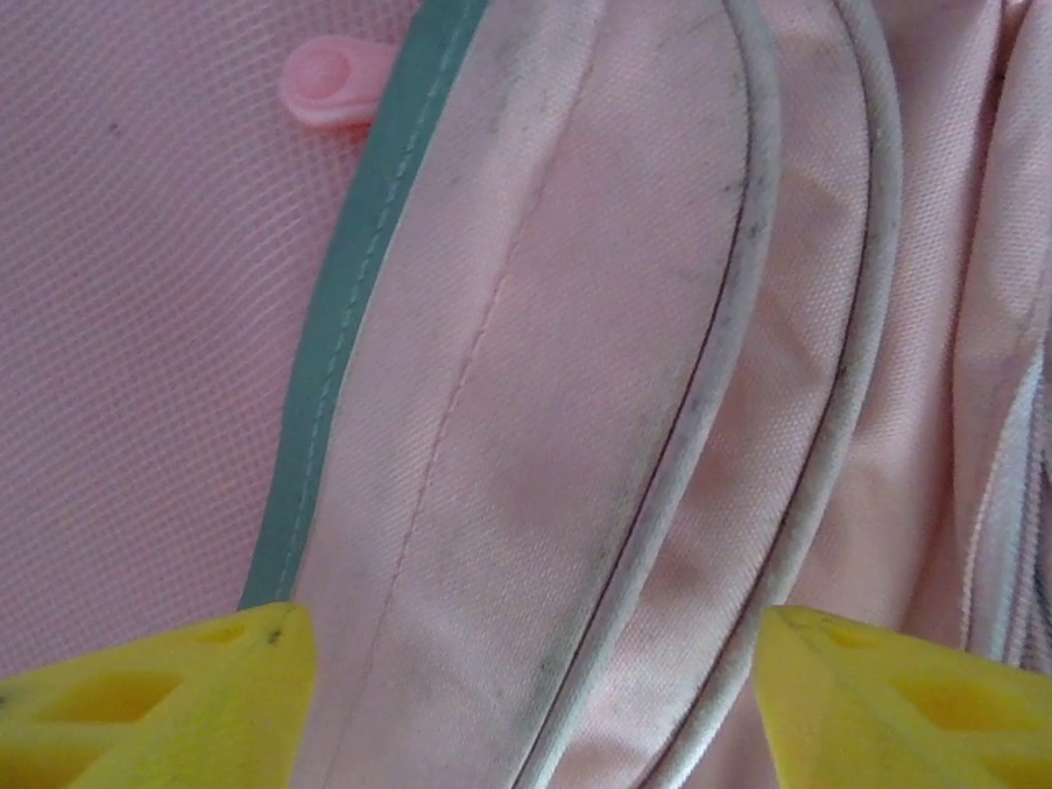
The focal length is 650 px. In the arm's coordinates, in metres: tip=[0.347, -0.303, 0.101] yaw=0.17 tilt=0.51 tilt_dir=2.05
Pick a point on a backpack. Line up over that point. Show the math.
Backpack: pixel (543, 329)
Going straight down, the gripper lands at: (540, 582)
Error right in the image ≈ 0.001 m
Error up in the image ≈ 0.039 m
Image right, in the arm's axes = (cos(yaw), sin(yaw)) = (cos(0.17), sin(0.17)) = (0.986, 0.169)
Image up, in the arm's axes = (-sin(yaw), cos(yaw)) = (-0.169, 0.986)
Move = error right * image right + error up * image up = 0.001 * (0.986, 0.169) + 0.039 * (-0.169, 0.986) = (-0.006, 0.039) m
New position = tip + move = (0.347, -0.303) + (-0.006, 0.039) = (0.341, -0.264) m
Length of the move = sqrt((-0.006)^2 + 0.039^2) = 0.039 m
Lined up before moving (within 0.02 m)? 0.039 >= 0.02, so no
